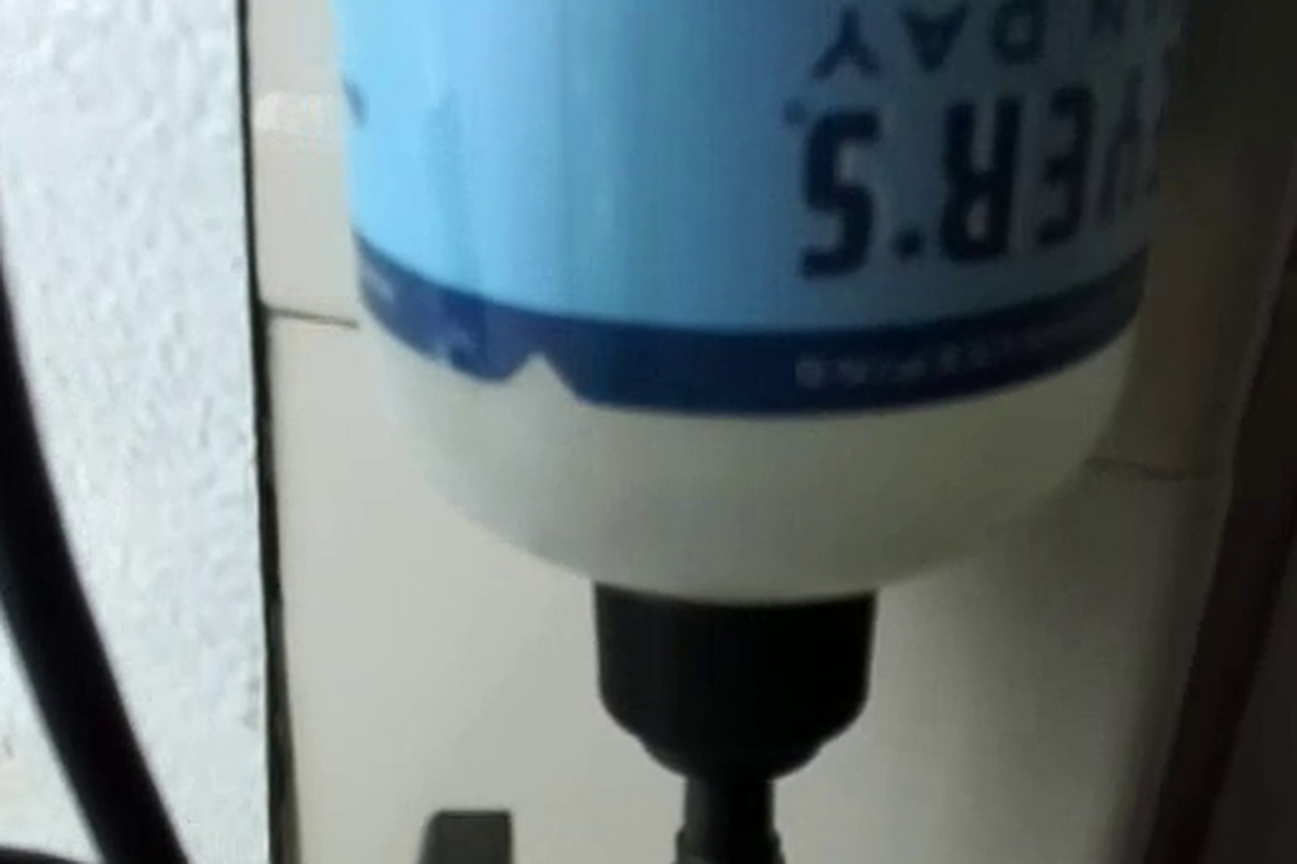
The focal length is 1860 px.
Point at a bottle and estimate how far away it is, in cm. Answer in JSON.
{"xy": [756, 6], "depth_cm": 10.7}
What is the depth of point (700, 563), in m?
0.134
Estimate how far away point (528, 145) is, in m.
0.116
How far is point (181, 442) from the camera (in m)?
0.228
